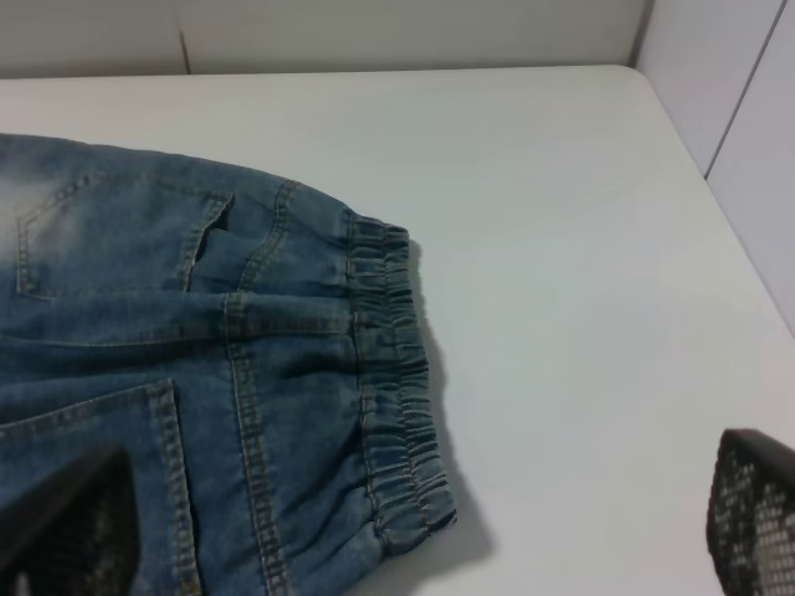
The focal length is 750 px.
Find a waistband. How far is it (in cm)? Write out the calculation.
Pixel: (391, 397)
Endpoints: (360, 387), (427, 375)
Span in the image = sqrt((427 - 360)^2 + (387 - 375)^2) = 68 px
Real span ≈ 4.0 cm
Distance = focal length * real span / span in the image = 750 * 4.0 / 68 = 44.1 cm
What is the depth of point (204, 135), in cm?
60.6
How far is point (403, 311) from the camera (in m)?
0.471
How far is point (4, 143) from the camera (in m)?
0.559
